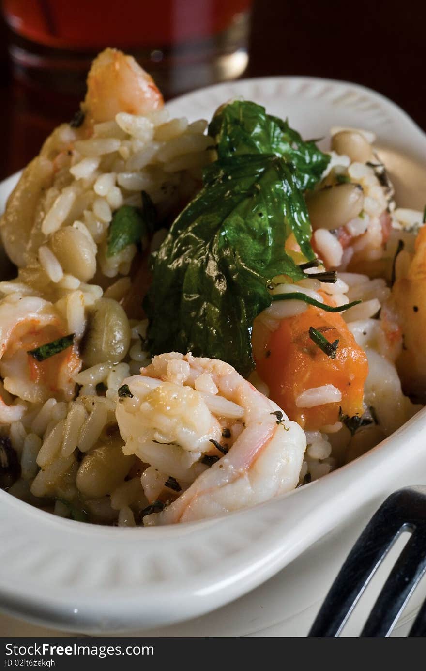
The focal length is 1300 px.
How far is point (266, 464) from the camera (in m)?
0.24
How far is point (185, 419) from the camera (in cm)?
24.2
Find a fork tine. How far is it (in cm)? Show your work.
Position in the image: (359, 568)
Edge pixels: (320, 635), (401, 491)
Apparent size = sqrt((401 - 320)**2 + (635 - 491)**2) = 165 px
True size ~ 3.0 cm
Distance = focal length * true size / apparent size = 1300 * 3.0 / 165 = 23.6 cm
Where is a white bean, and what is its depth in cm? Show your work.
Position in the image: (335, 205)
Edge pixels: (309, 217), (363, 193)
Apparent size = sqrt((363 - 309)**2 + (217 - 193)**2) = 59 px
True size ~ 1.4 cm
Distance = focal length * true size / apparent size = 1300 * 1.4 / 59 = 30.8 cm
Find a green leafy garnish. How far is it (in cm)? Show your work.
Position in the image: (224, 259)
Edge pixels: (180, 350), (275, 157)
Apparent size = sqrt((275 - 180)**2 + (350 - 157)**2) = 215 px
True size ~ 4.8 cm
Distance = focal length * true size / apparent size = 1300 * 4.8 / 215 = 29.0 cm
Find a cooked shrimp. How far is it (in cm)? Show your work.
Position in the image: (208, 437)
Edge pixels: (125, 383), (290, 489)
Apparent size = sqrt((290 - 125)**2 + (489 - 383)**2) = 196 px
True size ~ 3.7 cm
Distance = focal length * true size / apparent size = 1300 * 3.7 / 196 = 24.5 cm
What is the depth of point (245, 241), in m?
0.29
